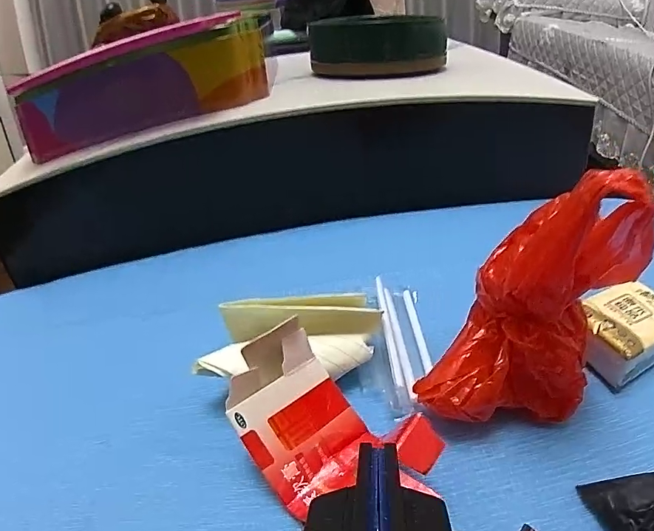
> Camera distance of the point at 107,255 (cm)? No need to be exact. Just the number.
39
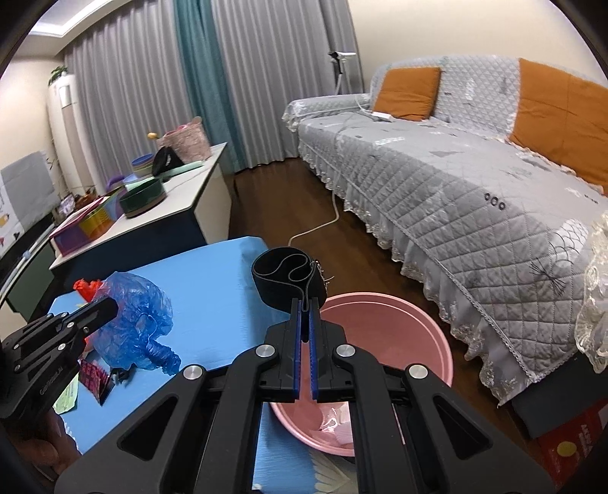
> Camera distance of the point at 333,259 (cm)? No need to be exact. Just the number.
89
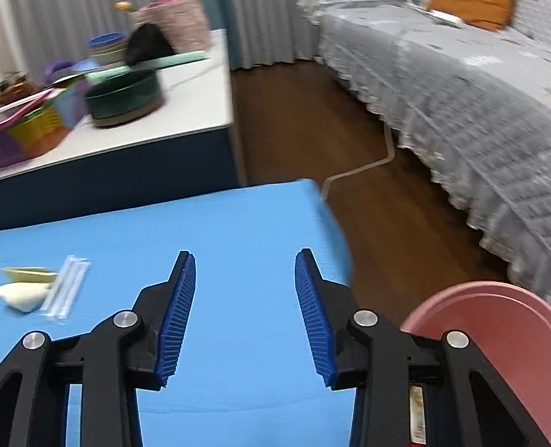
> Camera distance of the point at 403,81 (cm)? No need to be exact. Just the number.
82
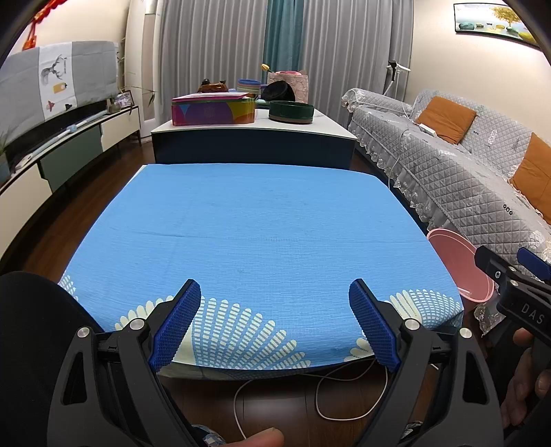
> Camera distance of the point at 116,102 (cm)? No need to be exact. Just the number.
115
